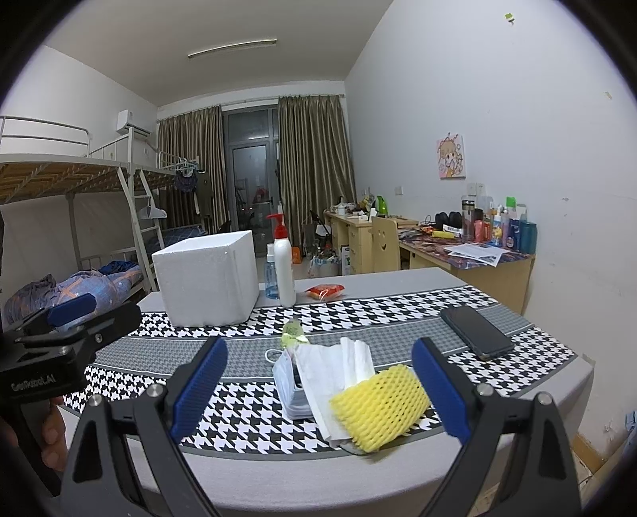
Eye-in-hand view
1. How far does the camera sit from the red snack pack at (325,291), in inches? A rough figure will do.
21 inches or so.
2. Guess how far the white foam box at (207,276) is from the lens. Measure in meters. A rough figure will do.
I'd estimate 0.41 meters.
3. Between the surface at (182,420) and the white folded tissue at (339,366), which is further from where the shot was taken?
The white folded tissue at (339,366) is further away.
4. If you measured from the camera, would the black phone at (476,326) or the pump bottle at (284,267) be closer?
The black phone is in front.
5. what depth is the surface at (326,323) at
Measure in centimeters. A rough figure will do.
It's about 45 centimeters away.
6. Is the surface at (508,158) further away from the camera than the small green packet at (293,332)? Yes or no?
yes
